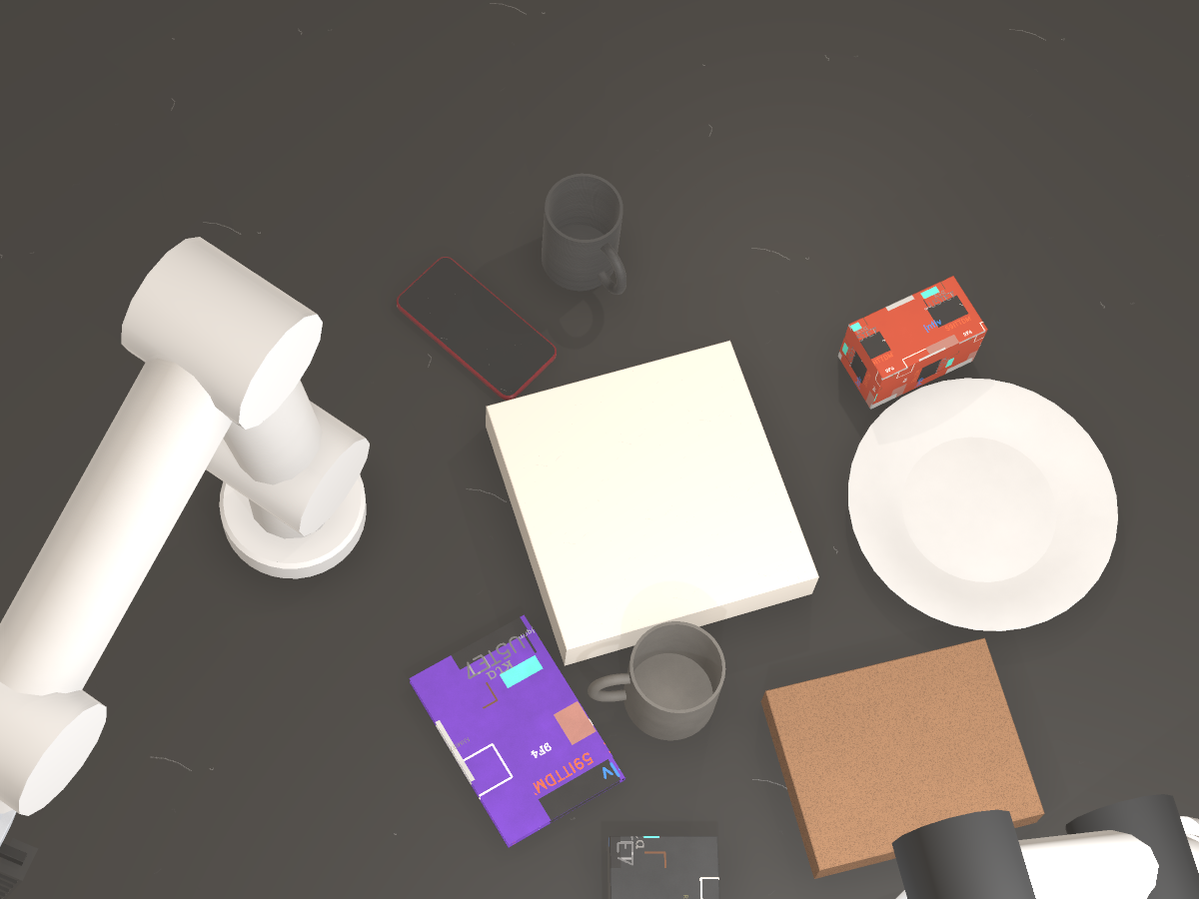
The point at column 824, row 776 to the point at column 948, row 265, how far, in feet?
=> 1.9 feet
Work out how far the mug near column 668, row 680 is from the camera's viewpoint. Answer in feet.
=> 7.3 feet
Please determine how far apart the mug near column 668, row 680 and the book near column 517, row 730 are. Answer in feet.
=> 0.5 feet
